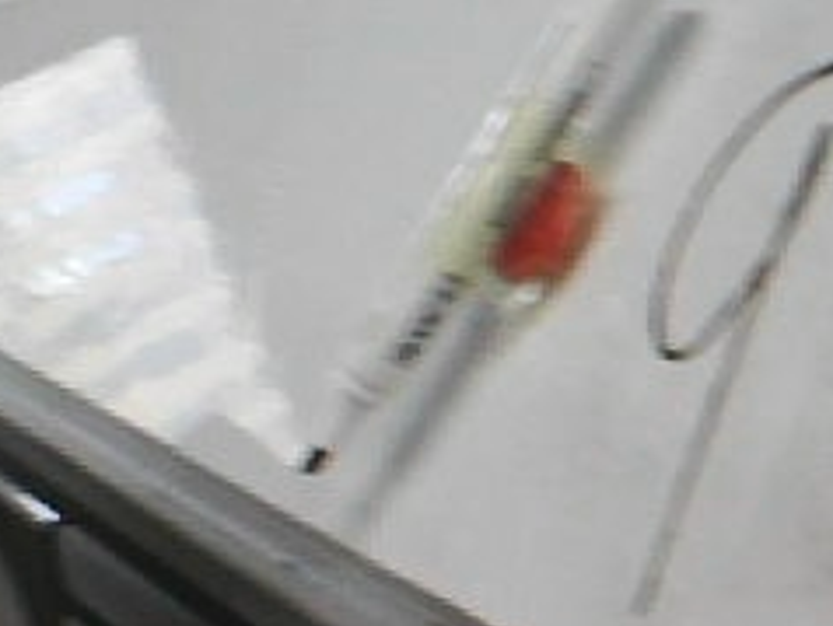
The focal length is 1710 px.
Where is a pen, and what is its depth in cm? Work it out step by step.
Location: (502, 187)
Opposite edges: (448, 179), (573, 257)
Apparent span = sqrt((573 - 448)^2 + (257 - 179)^2) = 147 px
Actual span ≈ 3.2 cm
Depth = focal length * actual span / apparent span = 1710 * 3.2 / 147 = 37.2 cm
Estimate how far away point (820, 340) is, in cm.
31.5
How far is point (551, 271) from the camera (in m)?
0.38
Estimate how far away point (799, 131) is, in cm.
33.6
